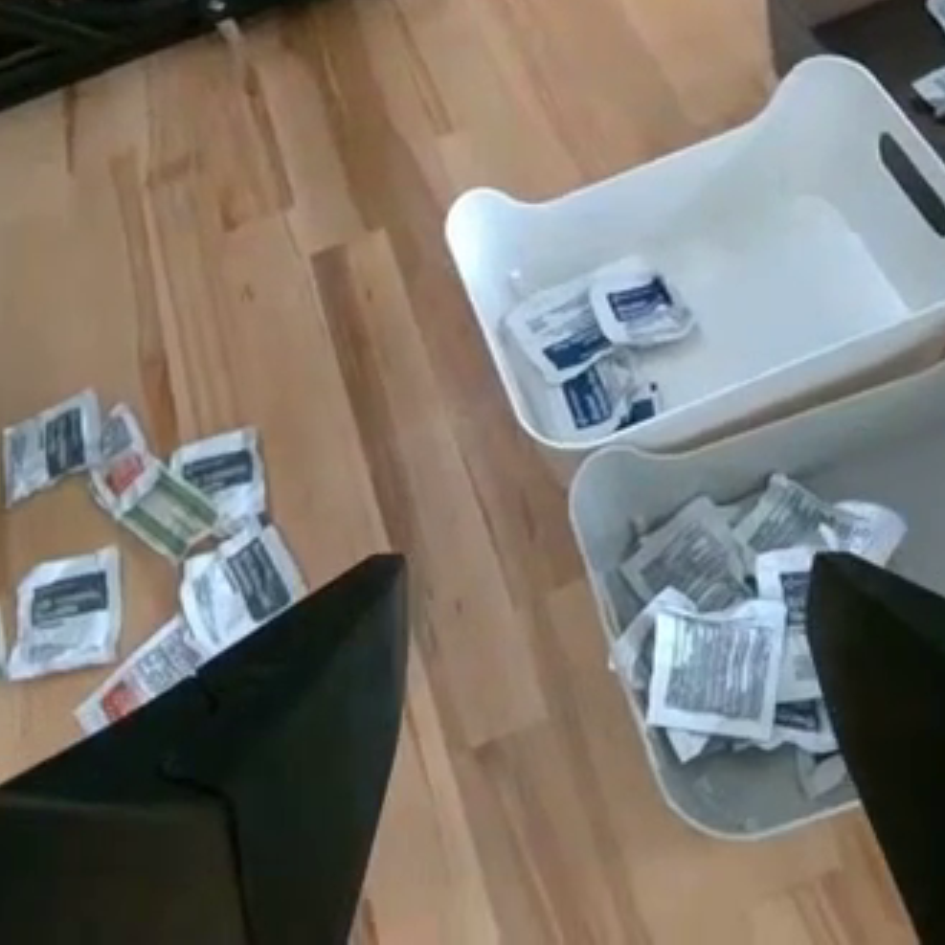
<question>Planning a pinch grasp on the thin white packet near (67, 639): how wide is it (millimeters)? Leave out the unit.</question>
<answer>51</answer>
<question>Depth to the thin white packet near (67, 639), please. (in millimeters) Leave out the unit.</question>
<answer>421</answer>
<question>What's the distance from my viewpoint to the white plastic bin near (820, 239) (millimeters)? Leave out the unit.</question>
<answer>451</answer>
